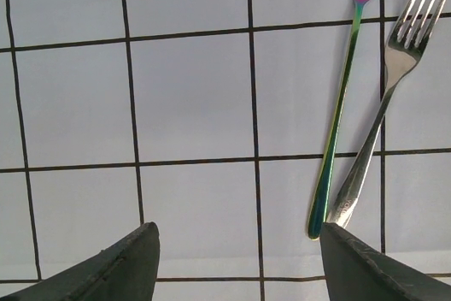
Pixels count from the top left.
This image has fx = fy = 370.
Gripper aimed at the utensil handle at (x=318, y=210), within 5 centimetres?
1. No 2. Yes

1

With respect to the gripper, is the silver fork at (x=411, y=33) located on the left or on the right?
1. right 2. left

1

How far in the gripper's pointing direction does the silver fork at (x=411, y=33) lie beyond the fingertips?
1. 6.2 centimetres 2. 13.6 centimetres

2

How far ahead of the fingertips is the utensil handle at (x=318, y=210), measured along the gripper's pointing direction?
1. 25.7 centimetres 2. 10.0 centimetres 3. 16.1 centimetres 4. 6.3 centimetres

4

